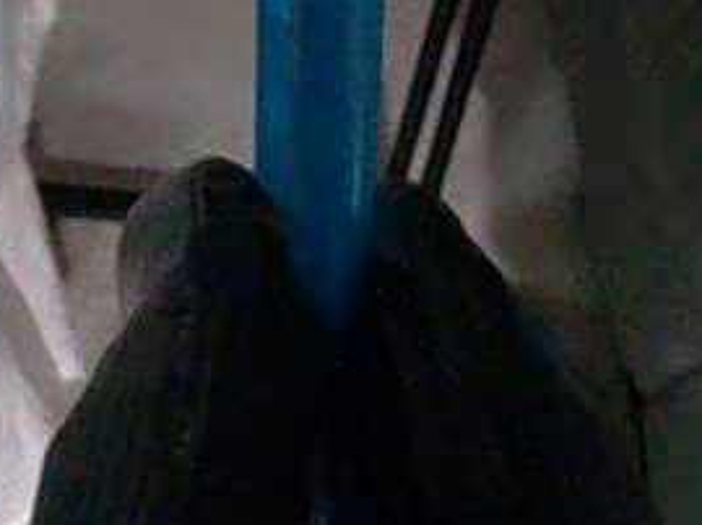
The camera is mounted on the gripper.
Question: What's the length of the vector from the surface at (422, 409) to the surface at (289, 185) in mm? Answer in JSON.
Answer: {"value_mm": 21}

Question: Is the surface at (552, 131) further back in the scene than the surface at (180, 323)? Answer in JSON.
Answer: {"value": true}

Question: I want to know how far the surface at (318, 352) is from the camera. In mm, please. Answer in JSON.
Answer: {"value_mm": 79}

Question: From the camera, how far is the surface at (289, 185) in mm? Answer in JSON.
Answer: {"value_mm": 80}

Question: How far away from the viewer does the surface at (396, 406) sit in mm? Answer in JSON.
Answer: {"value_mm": 71}

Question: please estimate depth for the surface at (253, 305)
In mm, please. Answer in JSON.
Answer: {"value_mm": 73}

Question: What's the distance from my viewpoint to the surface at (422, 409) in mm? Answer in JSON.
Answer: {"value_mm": 68}

